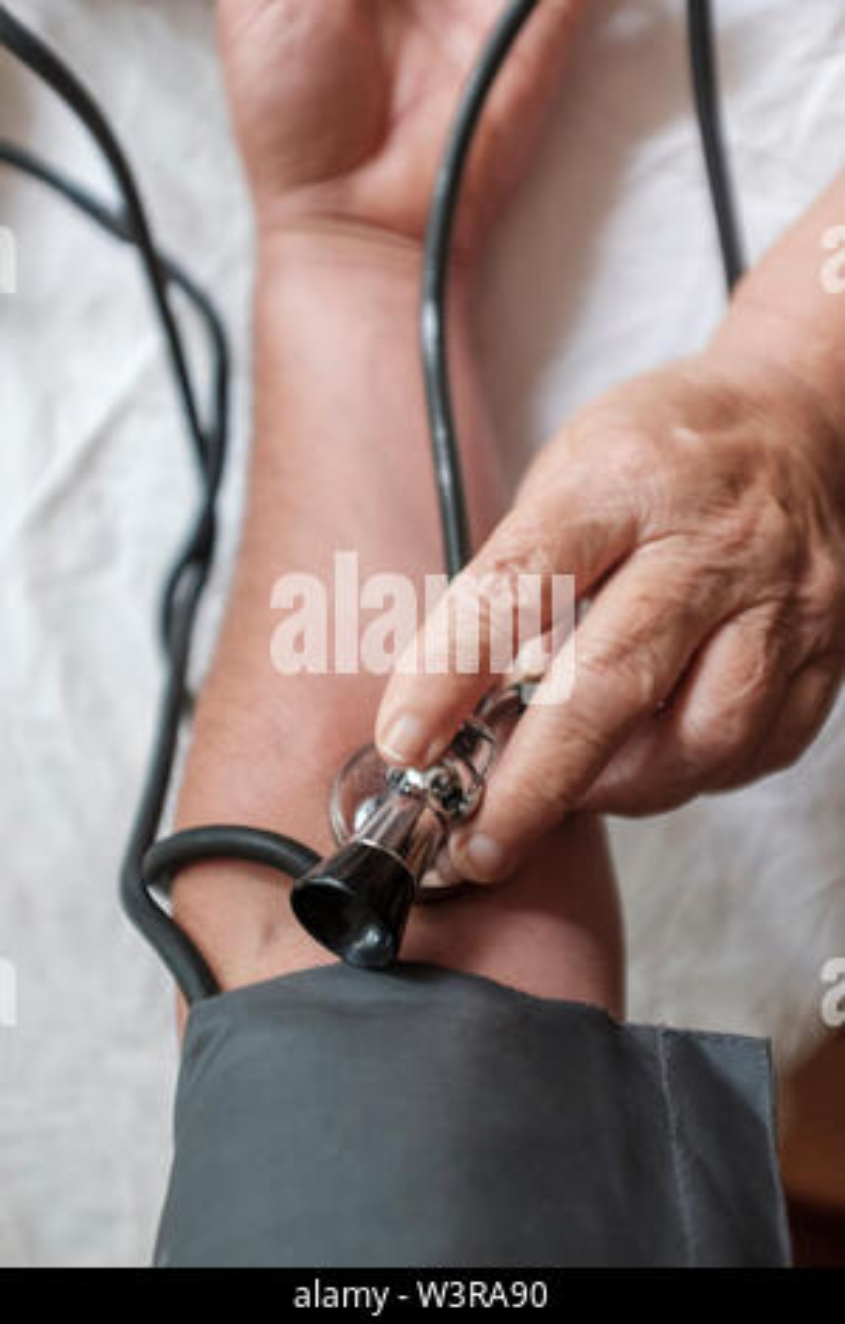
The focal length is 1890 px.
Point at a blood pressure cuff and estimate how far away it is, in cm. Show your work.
Position in the image: (460, 1131)
Opposite edges: (178, 1114), (770, 1147)
Size in pixels = sqrt((770 - 178)^2 + (1147 - 1114)^2) = 593 px
True size: about 15.5 cm
Depth = focal length * true size / size in pixels = 1890 * 15.5 / 593 = 49.4 cm
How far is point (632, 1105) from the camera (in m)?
0.514
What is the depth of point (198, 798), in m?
0.633
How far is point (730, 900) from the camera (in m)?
0.701
